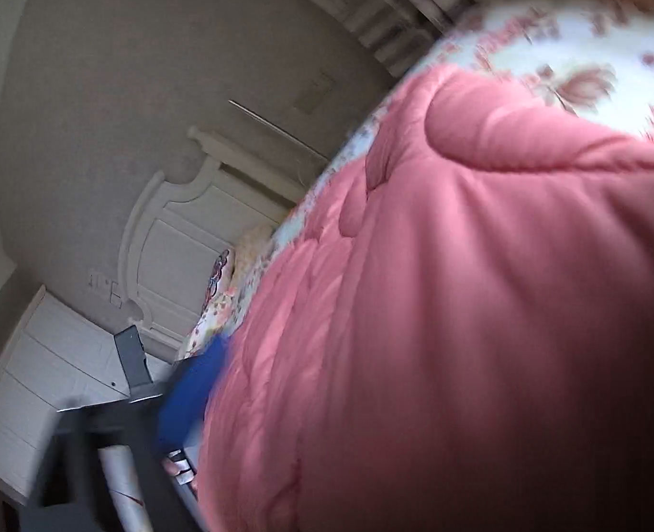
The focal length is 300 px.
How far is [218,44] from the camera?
83.9 centimetres

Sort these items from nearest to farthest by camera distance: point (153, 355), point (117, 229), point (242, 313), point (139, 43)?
1. point (242, 313)
2. point (139, 43)
3. point (117, 229)
4. point (153, 355)

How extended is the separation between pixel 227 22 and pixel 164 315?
5.659ft

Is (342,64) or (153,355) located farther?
(153,355)

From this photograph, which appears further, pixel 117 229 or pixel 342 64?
pixel 117 229

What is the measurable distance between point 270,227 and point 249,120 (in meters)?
0.478

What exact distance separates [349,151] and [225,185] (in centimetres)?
90.3

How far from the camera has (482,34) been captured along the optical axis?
0.246 metres

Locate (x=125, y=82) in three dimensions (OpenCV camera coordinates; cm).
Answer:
(-89.5, -78.7, 87.7)

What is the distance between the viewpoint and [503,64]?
0.193m

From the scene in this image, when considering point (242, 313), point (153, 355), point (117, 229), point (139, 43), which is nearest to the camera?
point (242, 313)

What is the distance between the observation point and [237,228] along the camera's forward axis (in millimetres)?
1327

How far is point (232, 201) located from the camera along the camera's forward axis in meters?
1.244

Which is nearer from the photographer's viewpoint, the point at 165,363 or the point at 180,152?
the point at 180,152

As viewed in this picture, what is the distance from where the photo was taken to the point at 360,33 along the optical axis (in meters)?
0.648

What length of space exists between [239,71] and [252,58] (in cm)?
7.2

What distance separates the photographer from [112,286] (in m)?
1.647

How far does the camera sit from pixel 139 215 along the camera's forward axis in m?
1.269

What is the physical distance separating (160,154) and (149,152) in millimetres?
66

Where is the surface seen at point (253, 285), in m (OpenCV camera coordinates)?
(-0.139, 0.037, 0.546)

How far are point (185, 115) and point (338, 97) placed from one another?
0.639m

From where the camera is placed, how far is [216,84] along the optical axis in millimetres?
946

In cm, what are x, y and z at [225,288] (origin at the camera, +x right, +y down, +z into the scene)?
(-40.8, 9.0, 114.0)
